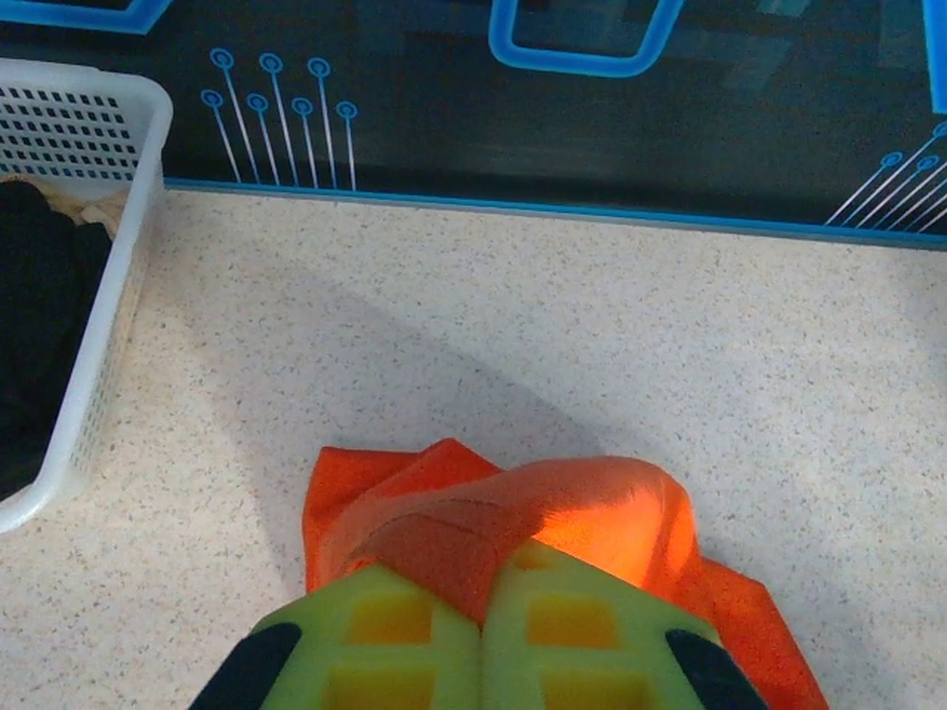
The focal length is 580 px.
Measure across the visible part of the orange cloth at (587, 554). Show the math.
Actual size ~ 34.2 cm
Edge pixels: (311, 484), (771, 601)
Size in the image = sqrt((771 - 311)**2 + (601 - 484)**2) = 475 px
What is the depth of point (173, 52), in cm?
43.5
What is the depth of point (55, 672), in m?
0.37
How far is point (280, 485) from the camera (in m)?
0.43
